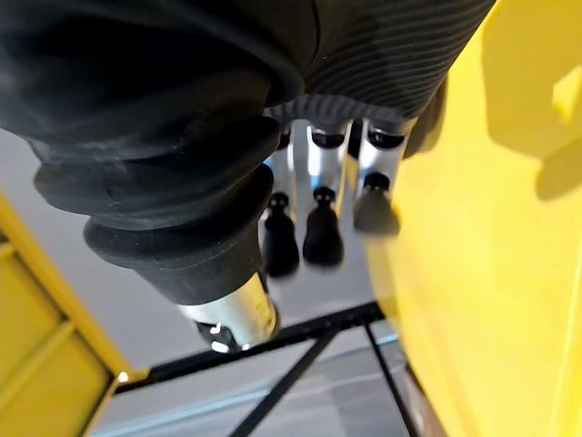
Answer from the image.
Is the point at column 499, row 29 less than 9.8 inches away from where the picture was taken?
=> yes
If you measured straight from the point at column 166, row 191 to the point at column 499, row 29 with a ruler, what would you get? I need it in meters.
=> 0.132
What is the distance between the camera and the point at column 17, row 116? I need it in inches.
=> 1.6
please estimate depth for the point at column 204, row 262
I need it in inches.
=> 2.6
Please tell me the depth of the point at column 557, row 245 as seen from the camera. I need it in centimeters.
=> 12.0
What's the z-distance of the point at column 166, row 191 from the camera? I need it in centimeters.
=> 5.1
